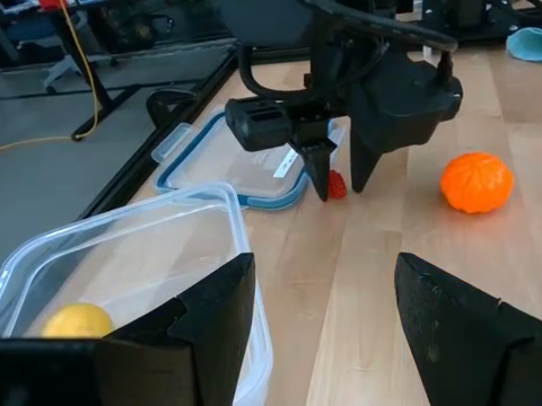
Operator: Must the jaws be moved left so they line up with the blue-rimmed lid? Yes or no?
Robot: Yes
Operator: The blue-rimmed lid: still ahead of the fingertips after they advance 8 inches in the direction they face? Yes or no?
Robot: Yes
